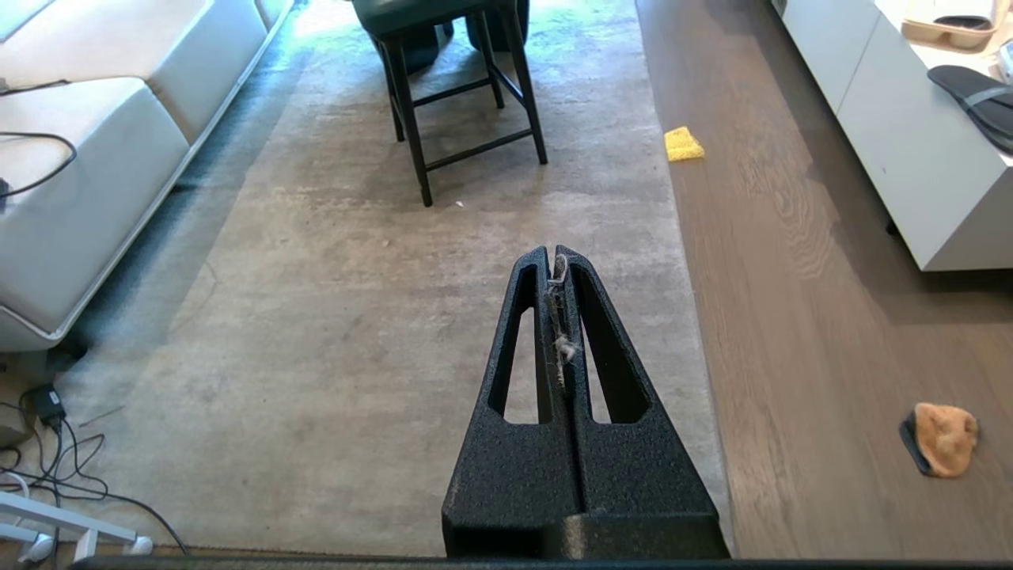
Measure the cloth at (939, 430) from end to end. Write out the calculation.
True size: about 14.0 cm
Endpoints: (934, 476), (942, 405)
Size in pixels = sqrt((942 - 934)^2 + (476 - 405)^2) = 71 px
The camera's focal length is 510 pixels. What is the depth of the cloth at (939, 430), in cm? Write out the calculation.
Depth = focal length * true size / size in pixels = 510 * 14.0 / 71 = 100.6 cm
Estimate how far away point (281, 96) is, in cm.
216.3
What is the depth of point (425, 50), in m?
2.08
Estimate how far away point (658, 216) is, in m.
1.48
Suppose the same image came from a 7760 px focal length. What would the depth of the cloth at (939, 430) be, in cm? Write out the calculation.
Depth = focal length * true size / size in pixels = 7760 * 14.0 / 71 = 1530.1 cm
